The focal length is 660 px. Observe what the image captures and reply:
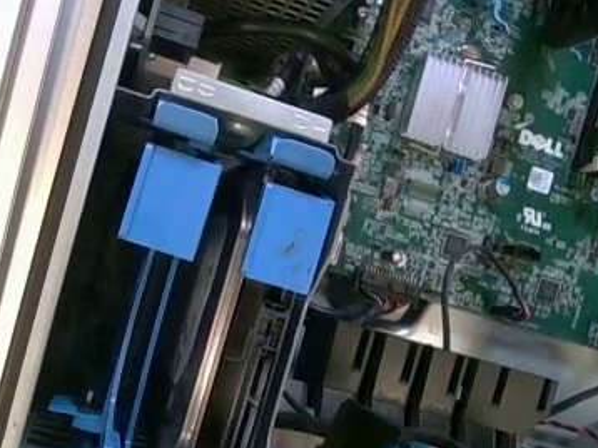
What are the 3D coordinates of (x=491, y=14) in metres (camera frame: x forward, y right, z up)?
(0.346, 0.092, 0.100)

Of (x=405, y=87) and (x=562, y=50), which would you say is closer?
(x=405, y=87)

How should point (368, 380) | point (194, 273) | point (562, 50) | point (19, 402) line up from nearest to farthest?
point (19, 402), point (194, 273), point (368, 380), point (562, 50)

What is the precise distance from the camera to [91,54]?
0.156 meters

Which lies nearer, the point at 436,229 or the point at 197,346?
the point at 197,346

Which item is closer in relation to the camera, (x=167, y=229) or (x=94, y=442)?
(x=167, y=229)

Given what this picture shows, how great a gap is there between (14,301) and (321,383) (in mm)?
163

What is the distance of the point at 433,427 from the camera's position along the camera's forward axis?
26.0 cm

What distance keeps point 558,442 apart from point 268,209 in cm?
24.7

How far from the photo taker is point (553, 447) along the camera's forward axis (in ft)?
1.132

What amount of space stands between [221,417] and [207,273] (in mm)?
43

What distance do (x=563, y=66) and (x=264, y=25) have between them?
19.7 centimetres

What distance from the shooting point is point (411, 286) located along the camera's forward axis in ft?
1.108

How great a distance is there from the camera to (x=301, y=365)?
0.268 m

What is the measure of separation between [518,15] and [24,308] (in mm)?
300

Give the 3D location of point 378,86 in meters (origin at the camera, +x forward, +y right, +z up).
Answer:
(0.258, 0.029, 0.051)

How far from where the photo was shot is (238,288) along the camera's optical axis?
182 mm

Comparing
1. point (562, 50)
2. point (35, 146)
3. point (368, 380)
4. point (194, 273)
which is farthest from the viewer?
point (562, 50)

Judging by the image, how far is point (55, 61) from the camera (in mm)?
316

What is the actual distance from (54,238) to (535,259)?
267 millimetres

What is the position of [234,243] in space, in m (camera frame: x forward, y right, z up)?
(0.186, -0.018, -0.006)

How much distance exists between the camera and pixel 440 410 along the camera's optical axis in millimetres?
261

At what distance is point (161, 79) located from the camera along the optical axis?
0.188 metres
